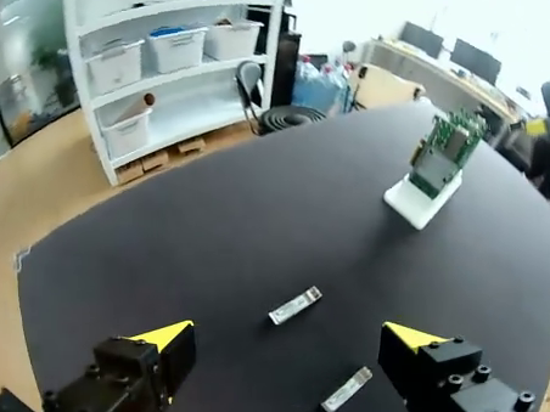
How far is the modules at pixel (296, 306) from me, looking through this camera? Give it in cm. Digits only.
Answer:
24
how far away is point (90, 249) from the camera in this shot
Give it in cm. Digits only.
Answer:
26
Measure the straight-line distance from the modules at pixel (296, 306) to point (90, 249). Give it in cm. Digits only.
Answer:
26
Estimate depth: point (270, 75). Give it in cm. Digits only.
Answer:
158
